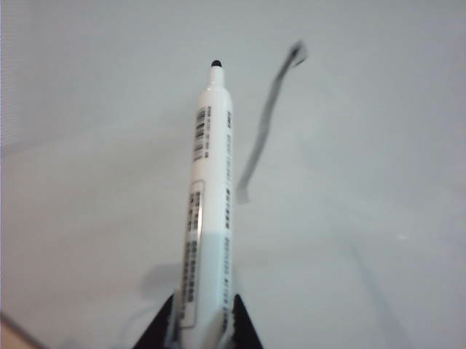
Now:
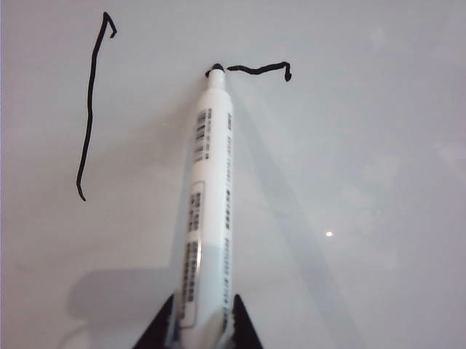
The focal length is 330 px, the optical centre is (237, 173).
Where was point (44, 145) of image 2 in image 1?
hidden
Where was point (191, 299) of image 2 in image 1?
on the gripper
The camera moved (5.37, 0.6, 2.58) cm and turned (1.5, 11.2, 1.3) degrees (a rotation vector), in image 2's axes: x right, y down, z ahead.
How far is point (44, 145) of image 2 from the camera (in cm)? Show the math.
In image 1: hidden, so can't triangulate
Estimated depth ≈ 20.0 cm
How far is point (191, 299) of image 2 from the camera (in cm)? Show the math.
In image 1: it moves with the camera, so can't triangulate
Estimated depth ≈ 8.9 cm
